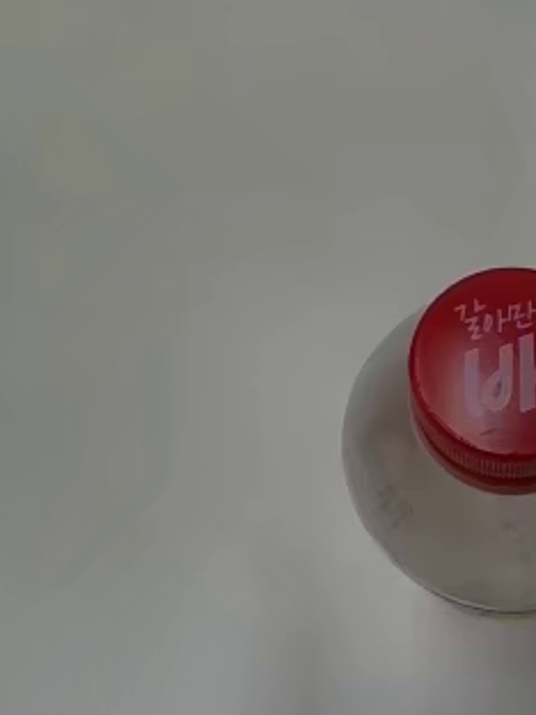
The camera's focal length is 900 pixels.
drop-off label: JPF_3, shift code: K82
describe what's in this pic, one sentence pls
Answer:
A bottle seen from above, with white Korean lettering on its top, sits on a plain grayish surface and is partly cut off by the right edge.
Which has the lower depth value, the bottle near x=514, y=397 or the surface at x=399, y=101?
Answer:
bottle near x=514, y=397
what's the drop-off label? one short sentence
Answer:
The drop-off label is JPF_3.
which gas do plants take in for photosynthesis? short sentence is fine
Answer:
Plants take in carbon dioxide for photosynthesis.
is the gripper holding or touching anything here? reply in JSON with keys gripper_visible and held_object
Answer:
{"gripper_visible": false, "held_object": null}
